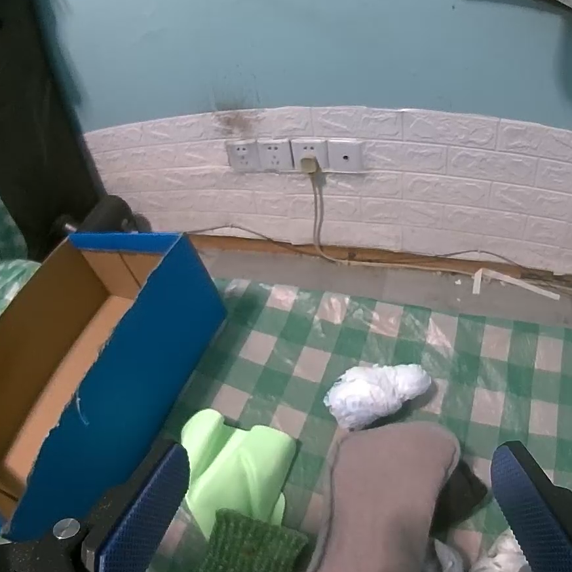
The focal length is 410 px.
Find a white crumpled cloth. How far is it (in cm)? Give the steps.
Pixel: (377, 394)
Edges: (329, 412), (420, 366)
Span in pixels = √((420 − 329)² + (412 − 366)²) = 102 px
Real span ≈ 9.1 cm
Depth = focal length × real span / span in pixels = 410 × 9.1 / 102 = 36.6 cm
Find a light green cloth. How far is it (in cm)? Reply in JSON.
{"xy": [240, 468], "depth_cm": 31.8}
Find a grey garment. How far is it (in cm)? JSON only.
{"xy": [384, 535], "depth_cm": 23.7}
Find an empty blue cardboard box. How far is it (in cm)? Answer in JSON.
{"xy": [148, 331], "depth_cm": 31.7}
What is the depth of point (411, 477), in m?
0.269
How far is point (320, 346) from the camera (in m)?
0.414
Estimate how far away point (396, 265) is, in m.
1.019
